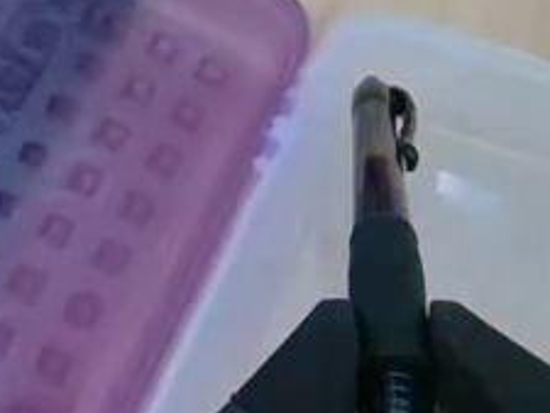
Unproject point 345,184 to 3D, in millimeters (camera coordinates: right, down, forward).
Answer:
(21, -6, 232)

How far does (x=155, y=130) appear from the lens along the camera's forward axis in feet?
0.784

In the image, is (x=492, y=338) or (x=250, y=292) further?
(x=250, y=292)

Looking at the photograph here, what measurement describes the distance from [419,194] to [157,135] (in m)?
0.080

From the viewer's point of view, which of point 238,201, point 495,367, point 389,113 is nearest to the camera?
point 495,367

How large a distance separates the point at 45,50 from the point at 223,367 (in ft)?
0.360

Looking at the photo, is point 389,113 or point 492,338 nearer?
point 492,338

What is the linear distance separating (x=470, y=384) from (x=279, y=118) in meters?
0.141

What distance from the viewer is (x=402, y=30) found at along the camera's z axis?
224mm

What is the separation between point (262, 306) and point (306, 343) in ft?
0.414

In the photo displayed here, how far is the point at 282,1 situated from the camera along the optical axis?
23.0 centimetres

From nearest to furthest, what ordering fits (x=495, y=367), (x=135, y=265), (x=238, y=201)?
(x=495, y=367)
(x=238, y=201)
(x=135, y=265)

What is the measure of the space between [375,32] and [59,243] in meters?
0.107

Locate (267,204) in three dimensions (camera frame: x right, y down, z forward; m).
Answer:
(-0.002, -0.001, 0.210)

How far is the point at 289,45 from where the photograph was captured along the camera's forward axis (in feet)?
0.740

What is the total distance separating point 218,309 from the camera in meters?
0.197

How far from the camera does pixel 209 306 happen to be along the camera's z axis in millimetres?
194

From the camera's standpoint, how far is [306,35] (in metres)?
0.224

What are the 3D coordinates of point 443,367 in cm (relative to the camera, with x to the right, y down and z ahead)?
(2.0, 1.9, 9.1)

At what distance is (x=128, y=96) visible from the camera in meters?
0.241

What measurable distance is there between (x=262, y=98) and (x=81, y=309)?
0.077 m

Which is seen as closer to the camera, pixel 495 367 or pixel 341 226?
pixel 495 367

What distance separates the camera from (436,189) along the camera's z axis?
236 millimetres
